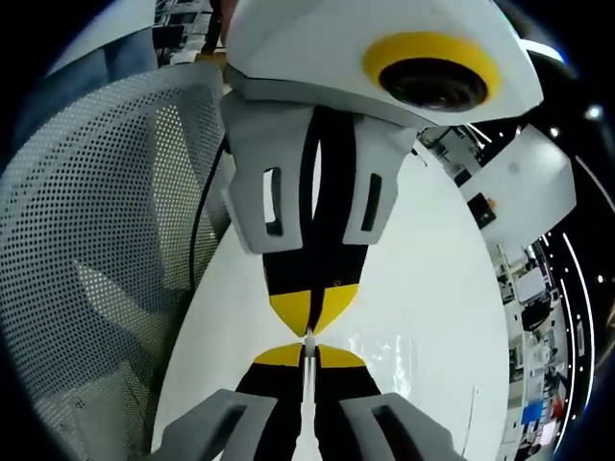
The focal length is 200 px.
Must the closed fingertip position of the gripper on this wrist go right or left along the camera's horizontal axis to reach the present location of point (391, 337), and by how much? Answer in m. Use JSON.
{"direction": "right", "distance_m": 0.102}

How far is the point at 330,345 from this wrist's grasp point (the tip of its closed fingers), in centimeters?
8.7

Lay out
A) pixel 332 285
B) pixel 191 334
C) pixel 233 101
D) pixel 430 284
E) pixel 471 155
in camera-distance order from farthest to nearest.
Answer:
1. pixel 471 155
2. pixel 430 284
3. pixel 191 334
4. pixel 332 285
5. pixel 233 101

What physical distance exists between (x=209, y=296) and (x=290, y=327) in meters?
0.091

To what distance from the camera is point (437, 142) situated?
371.3 cm

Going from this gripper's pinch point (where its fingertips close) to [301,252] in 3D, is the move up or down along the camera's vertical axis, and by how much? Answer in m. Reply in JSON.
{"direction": "up", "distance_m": 0.052}

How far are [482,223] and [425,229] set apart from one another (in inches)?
74.04

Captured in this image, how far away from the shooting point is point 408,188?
54.6 centimetres

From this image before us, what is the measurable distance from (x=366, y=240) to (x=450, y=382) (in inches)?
15.29

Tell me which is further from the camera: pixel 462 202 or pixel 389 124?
pixel 462 202

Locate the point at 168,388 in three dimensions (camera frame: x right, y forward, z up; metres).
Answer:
(-0.115, 0.105, -0.118)

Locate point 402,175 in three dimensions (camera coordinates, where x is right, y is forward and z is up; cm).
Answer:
(30.3, 58.0, 22.5)

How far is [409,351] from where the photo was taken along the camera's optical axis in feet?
0.794

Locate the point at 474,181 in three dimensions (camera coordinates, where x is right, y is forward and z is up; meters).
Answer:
(1.933, 1.694, 0.746)

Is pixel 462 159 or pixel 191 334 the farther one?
pixel 462 159

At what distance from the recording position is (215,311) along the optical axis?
16.2cm

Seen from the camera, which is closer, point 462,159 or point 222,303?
point 222,303

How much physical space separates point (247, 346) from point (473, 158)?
472.7 centimetres

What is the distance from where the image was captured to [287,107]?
0.059 m

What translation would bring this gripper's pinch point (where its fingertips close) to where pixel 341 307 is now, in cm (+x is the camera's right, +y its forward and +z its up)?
(1.0, -0.5, 1.6)

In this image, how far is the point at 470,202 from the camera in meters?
1.723

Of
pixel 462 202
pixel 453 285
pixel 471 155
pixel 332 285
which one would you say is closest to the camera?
pixel 332 285

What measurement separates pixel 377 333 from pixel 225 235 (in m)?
0.217

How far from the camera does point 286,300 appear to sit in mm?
107

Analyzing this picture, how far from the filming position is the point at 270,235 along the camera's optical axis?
9.0cm

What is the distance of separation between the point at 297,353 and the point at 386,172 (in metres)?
0.099

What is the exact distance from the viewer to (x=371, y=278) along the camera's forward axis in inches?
10.83
